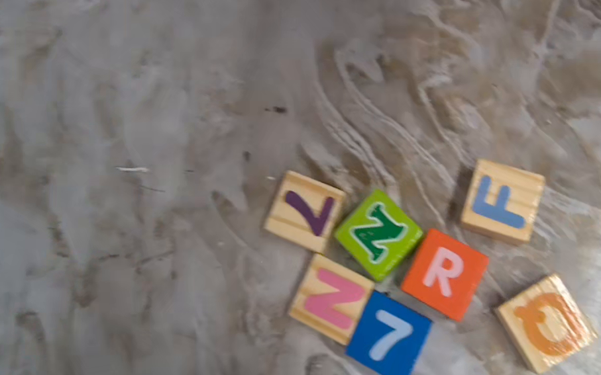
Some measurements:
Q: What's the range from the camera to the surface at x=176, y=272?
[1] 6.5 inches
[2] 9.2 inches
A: [2] 9.2 inches
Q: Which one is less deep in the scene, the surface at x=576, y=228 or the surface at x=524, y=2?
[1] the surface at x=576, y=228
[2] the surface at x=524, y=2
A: [1] the surface at x=576, y=228
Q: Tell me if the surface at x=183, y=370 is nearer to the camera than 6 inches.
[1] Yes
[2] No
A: [2] No
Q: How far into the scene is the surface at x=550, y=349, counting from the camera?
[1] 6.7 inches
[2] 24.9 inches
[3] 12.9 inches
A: [1] 6.7 inches
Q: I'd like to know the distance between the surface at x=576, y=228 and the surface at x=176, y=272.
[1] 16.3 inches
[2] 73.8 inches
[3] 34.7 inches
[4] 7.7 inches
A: [4] 7.7 inches
